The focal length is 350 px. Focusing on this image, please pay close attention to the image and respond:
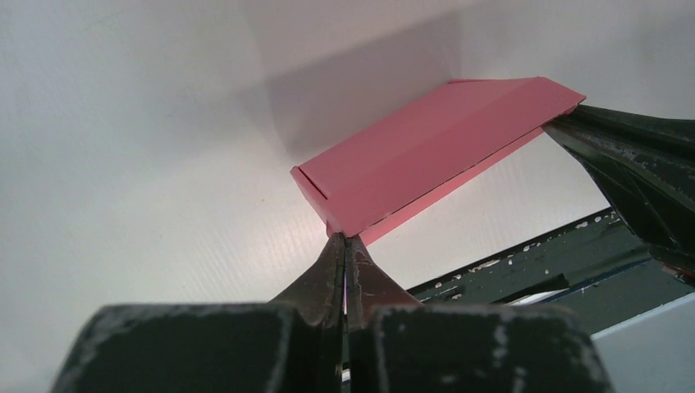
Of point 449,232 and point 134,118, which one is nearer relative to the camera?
point 134,118

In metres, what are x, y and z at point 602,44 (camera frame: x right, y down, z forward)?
(0.185, -0.110, 0.252)

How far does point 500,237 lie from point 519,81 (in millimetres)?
148

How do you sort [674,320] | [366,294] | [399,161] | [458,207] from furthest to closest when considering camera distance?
[674,320] → [458,207] → [399,161] → [366,294]

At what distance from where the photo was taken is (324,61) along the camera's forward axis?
0.229 m

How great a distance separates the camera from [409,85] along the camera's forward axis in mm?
242

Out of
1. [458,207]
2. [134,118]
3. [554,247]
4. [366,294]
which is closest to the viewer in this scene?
[366,294]

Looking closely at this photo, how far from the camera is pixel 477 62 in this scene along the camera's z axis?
243 millimetres

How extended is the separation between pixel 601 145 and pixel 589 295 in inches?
8.92

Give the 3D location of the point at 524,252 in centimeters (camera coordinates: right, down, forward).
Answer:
(15.0, 4.7, 29.5)

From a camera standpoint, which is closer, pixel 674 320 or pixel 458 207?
pixel 458 207

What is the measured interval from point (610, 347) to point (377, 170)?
0.346 m

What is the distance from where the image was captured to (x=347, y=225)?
0.142 m

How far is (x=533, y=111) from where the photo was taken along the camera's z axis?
0.159m

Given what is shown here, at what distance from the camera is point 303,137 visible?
242 millimetres

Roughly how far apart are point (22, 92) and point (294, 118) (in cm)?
16.1

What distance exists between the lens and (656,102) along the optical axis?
10.70 inches

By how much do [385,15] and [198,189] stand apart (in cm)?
17.0

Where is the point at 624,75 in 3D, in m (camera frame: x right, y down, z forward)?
(0.208, -0.091, 0.261)

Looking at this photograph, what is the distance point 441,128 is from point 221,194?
0.156 metres

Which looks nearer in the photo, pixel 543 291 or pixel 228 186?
pixel 228 186

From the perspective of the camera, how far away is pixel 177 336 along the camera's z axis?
32 mm

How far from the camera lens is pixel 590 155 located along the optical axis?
0.534 ft
